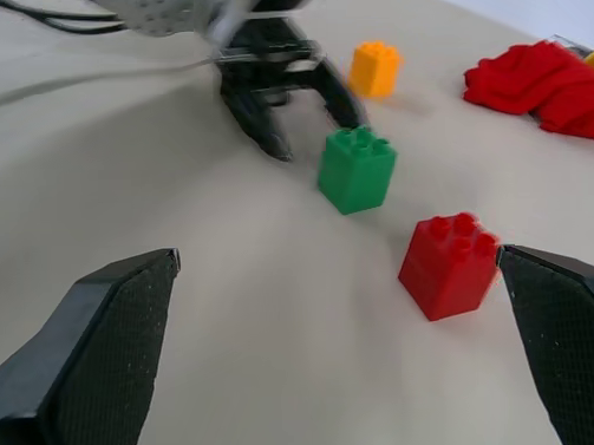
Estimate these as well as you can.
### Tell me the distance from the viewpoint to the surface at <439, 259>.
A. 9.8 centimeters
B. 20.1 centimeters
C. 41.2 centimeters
B

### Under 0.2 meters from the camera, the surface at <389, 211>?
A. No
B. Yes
A

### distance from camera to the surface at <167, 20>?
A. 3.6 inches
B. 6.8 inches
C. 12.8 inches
C

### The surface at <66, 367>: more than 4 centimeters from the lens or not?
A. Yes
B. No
A

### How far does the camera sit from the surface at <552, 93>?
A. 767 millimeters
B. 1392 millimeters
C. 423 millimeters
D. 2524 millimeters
C

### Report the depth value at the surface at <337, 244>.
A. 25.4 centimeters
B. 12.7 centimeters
A

